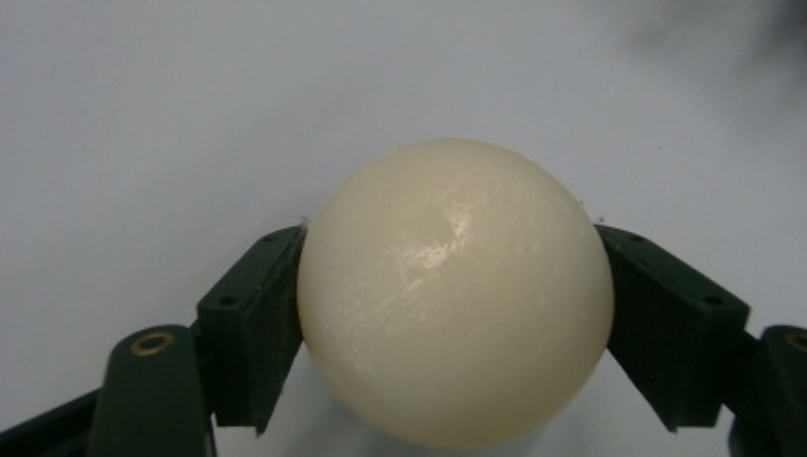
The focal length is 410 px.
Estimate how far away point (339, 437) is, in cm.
11.9
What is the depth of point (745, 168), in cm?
16.3
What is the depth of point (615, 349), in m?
0.088
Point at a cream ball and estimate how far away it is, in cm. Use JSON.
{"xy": [455, 290], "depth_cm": 7.2}
